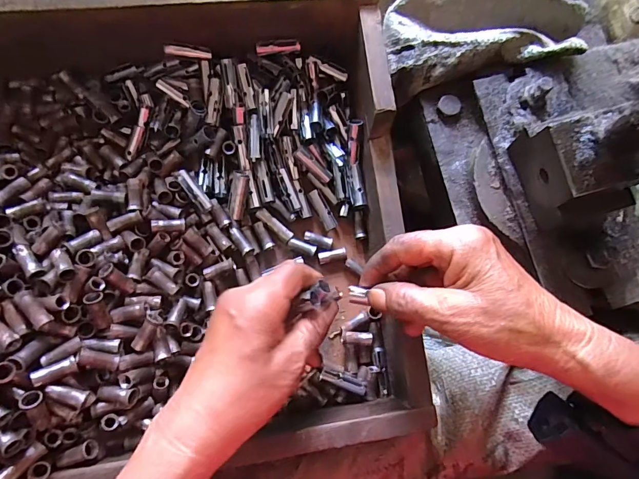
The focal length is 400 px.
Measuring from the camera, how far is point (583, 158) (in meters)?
0.26

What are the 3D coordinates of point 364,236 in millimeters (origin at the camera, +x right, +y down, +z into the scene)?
(40, -3, 351)

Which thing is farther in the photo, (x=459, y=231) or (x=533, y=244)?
(x=533, y=244)

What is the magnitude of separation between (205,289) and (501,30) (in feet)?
1.05

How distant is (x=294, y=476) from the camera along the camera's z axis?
1.047 ft

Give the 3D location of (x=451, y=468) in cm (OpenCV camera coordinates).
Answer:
(10.1, 17.7, 31.0)

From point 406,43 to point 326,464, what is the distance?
1.160 ft

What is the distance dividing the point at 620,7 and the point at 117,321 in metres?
0.54

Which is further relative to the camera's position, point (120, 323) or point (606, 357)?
point (120, 323)

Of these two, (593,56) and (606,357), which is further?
(593,56)

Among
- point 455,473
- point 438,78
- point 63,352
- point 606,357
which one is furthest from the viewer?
point 438,78

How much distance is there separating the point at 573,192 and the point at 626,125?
46 millimetres

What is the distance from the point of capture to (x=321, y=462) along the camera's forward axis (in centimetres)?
31.9

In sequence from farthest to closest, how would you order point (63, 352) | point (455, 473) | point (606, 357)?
point (455, 473), point (63, 352), point (606, 357)

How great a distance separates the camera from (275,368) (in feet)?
0.76

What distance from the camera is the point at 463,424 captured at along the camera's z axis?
313 mm

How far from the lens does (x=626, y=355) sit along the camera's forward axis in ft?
0.70

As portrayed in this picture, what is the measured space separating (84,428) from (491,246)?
28.7cm

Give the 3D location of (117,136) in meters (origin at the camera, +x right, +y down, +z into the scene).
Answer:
(-0.171, -0.087, 0.339)

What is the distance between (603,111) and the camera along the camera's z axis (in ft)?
0.86

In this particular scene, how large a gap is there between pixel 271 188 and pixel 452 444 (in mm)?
250

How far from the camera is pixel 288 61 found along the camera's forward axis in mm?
345

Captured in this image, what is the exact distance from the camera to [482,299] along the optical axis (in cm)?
22.1
